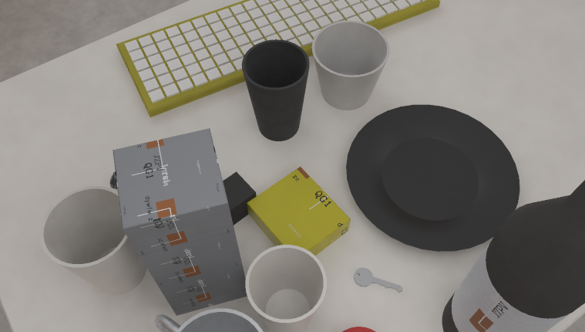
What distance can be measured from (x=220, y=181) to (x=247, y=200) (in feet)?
0.60

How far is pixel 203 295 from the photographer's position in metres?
0.52

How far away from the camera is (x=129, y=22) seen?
6.046ft

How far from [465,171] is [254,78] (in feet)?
0.87

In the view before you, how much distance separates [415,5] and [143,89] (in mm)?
391

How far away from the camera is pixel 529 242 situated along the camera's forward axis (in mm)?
356

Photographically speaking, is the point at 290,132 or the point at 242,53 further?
the point at 242,53

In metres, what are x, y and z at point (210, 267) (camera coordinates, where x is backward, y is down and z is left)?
(-0.470, 0.087, 0.071)

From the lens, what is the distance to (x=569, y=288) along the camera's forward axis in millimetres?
350

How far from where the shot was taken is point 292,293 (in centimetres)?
55.0

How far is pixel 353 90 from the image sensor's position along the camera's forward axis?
636 millimetres

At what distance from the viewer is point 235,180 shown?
1.927 ft

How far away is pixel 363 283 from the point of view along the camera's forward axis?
1.822 ft

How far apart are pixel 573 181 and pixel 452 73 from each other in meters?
0.20

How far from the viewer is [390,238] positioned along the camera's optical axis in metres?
0.58

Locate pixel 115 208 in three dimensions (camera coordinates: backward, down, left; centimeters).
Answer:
(-52.4, 4.1, 17.0)

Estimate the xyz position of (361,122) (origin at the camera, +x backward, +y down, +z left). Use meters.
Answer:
(-0.670, -0.054, -0.085)

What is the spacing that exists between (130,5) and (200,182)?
1.67m

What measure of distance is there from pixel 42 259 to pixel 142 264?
11.7cm
